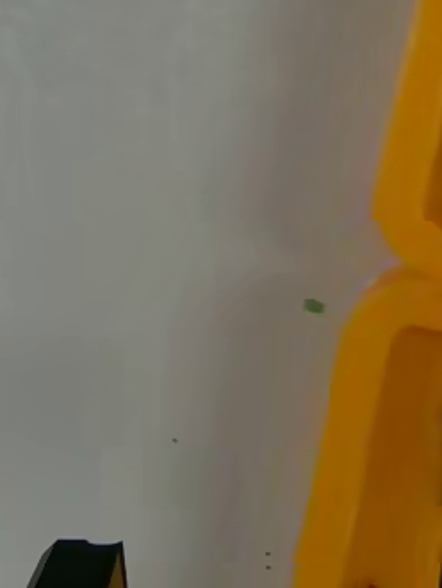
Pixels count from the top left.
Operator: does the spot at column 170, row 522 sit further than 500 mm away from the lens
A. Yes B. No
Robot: B
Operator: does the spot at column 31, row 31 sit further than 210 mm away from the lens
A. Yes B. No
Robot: A
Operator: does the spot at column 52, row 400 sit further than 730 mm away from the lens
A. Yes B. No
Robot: B
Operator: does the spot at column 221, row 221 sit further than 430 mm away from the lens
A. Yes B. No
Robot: B
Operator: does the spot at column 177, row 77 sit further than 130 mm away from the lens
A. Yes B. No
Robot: A
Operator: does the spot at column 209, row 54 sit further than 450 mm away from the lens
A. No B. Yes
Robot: A
